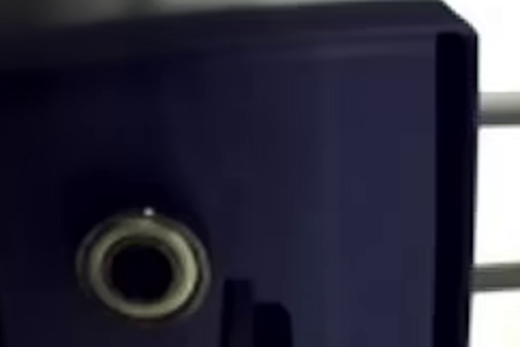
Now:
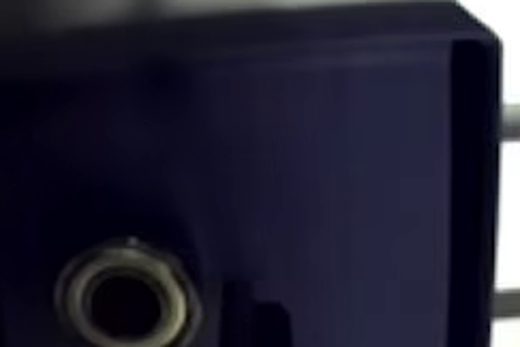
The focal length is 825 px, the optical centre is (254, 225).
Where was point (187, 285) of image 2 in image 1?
[198, 251]
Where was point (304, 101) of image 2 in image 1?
[302, 88]
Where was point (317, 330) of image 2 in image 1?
[313, 299]
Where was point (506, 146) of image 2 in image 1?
[483, 132]
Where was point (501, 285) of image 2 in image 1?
[480, 262]
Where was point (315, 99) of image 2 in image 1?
[312, 86]
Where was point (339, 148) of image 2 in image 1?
[333, 131]
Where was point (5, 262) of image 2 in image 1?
[28, 233]
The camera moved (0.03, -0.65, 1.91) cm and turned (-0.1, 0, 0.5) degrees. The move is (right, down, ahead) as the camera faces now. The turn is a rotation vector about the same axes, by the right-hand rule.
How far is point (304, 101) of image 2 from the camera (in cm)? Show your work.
Match in image 1: (302, 88)
Lens distortion: small
Without the rotation = (302, 88) rotated by (0.1, 0, -0.5) degrees = (301, 86)
Disparity in y = 86 - 101 = -15 px
Pixels from centre = 86 - 225 = -139 px
Depth = (focal length * move down - pixels from centre * move ahead) / disparity = (825 * (-0.65) - (-139) * 1.91) / (-15) = (-536.25 - (-265.49)) / (-15) = -270.76 / (-15) = 18.1 cm
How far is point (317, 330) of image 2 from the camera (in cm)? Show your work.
Match in image 1: (313, 299)
Lens distortion: small
Without the rotation = (313, 299) rotated by (0.1, 0, -0.5) degrees = (314, 297)
Disparity in y = 297 - 330 = -33 px
Pixels from centre = 297 - 225 = 72 px
Depth = (focal length * move down - pixels from centre * move ahead) / disparity = (825 * (-0.65) - 72 * 1.91) / (-33) = (-536.25 - 137.52) / (-33) = -673.77 / (-33) = 20.4 cm
